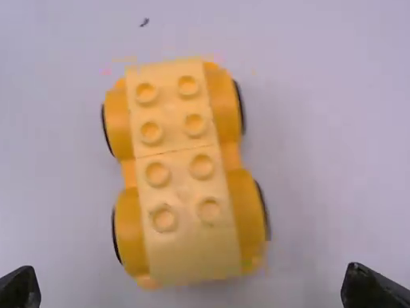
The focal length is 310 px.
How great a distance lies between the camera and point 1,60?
17.4 centimetres

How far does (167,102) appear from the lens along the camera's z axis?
11.9cm

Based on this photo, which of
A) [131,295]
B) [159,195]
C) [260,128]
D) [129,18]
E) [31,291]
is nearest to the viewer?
[31,291]

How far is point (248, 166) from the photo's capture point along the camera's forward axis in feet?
0.50

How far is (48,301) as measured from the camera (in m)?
0.14

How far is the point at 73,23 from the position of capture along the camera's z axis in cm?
18.0

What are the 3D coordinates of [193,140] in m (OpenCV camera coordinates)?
(-0.004, -0.005, 0.115)

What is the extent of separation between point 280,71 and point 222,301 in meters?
0.12

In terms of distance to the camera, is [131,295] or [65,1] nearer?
[131,295]

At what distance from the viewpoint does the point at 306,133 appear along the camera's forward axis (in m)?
0.16

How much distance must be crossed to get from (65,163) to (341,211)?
0.14 m

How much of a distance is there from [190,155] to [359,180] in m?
0.09

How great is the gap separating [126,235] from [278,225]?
0.228 feet

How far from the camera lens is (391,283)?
0.08m

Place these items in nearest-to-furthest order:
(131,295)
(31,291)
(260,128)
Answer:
(31,291) < (131,295) < (260,128)

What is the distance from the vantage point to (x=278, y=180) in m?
0.15

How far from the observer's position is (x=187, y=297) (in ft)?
0.44

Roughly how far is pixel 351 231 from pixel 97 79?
0.15 m

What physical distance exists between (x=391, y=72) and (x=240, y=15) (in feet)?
0.28

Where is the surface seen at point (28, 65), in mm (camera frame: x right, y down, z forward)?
(-100, -50, 172)

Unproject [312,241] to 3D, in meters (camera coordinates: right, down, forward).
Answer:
(0.048, 0.039, 0.140)

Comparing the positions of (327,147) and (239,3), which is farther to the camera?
(239,3)

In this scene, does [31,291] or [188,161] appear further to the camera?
[188,161]
